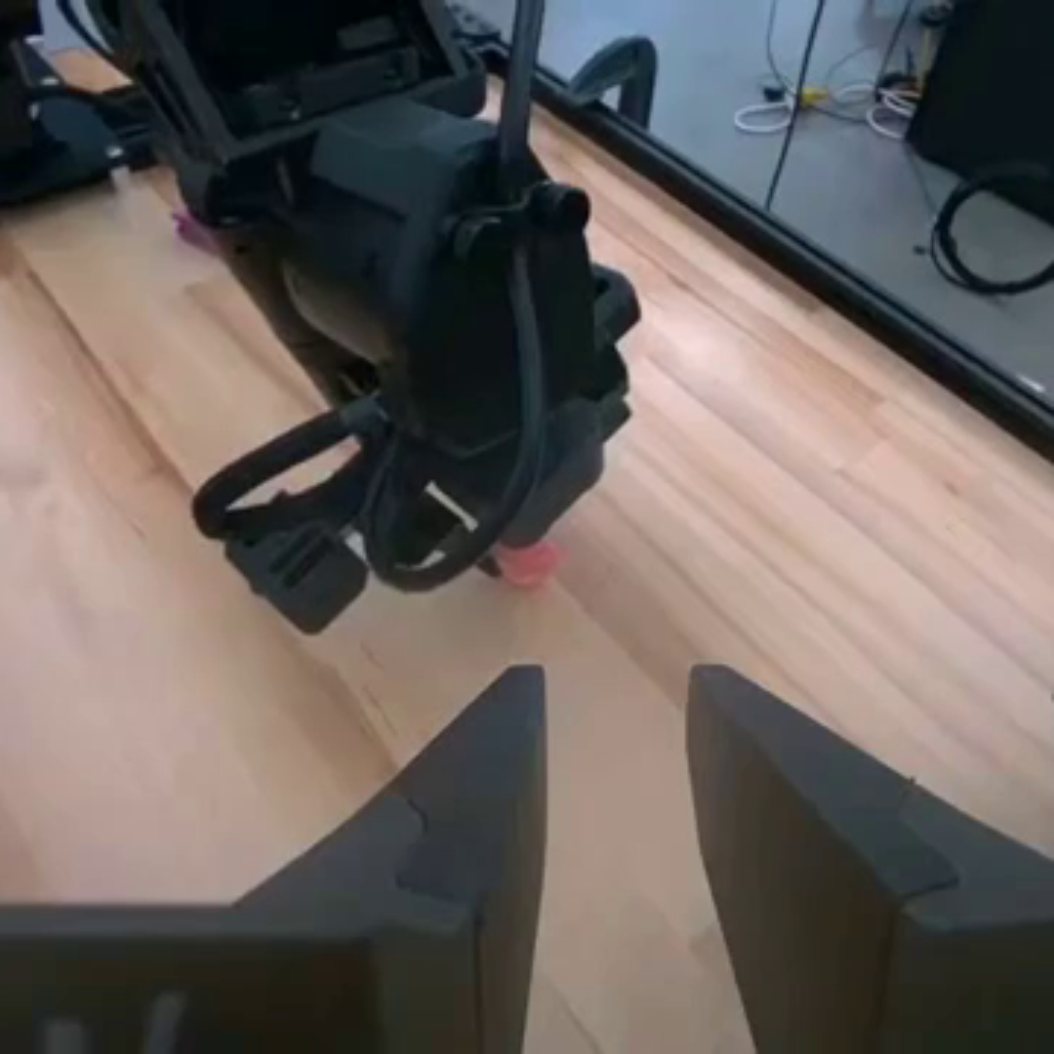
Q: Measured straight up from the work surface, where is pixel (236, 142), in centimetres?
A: 22.5 centimetres
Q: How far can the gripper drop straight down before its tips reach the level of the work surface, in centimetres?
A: 25.8 centimetres
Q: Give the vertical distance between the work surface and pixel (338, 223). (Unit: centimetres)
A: 21.3 centimetres
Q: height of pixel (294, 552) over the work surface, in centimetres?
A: 8.6 centimetres
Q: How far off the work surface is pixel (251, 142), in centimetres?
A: 22.5 centimetres
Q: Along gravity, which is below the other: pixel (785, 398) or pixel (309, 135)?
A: pixel (785, 398)
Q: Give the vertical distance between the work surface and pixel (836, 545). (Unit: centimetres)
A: 0.0 centimetres
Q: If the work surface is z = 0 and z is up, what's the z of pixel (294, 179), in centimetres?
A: 21.3 centimetres
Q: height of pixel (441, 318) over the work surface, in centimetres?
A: 20.8 centimetres
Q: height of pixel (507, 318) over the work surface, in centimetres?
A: 20.2 centimetres
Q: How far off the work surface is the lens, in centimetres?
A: 35.3 centimetres
